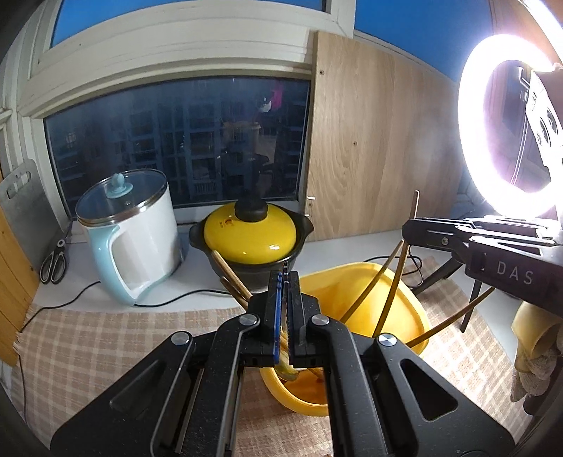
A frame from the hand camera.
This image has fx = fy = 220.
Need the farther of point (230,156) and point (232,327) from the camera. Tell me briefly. That would be point (230,156).
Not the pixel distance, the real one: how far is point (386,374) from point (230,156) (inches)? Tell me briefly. I'd say 17.7 in.
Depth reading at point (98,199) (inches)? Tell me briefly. 9.6 in or so.
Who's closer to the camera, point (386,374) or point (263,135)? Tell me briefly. Point (386,374).
